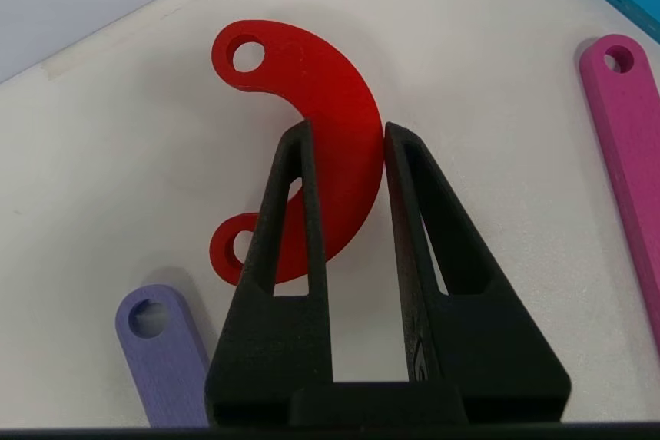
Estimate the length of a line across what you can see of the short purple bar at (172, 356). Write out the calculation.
True span ≈ 2.0 cm
Opposite edges: (130, 372), (204, 346)
Span in the image = √((204 − 130)² + (372 − 346)²) = 78 px
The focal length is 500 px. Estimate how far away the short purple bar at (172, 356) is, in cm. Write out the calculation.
Depth = focal length × true span ÷ span in the image = 500 × 2.0 ÷ 78 = 12.8 cm
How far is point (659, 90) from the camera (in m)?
0.154
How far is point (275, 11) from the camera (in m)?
0.159
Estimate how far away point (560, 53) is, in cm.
15.6
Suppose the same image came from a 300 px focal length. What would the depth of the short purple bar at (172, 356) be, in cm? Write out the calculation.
Depth = focal length × true span ÷ span in the image = 300 × 2.0 ÷ 78 = 7.7 cm
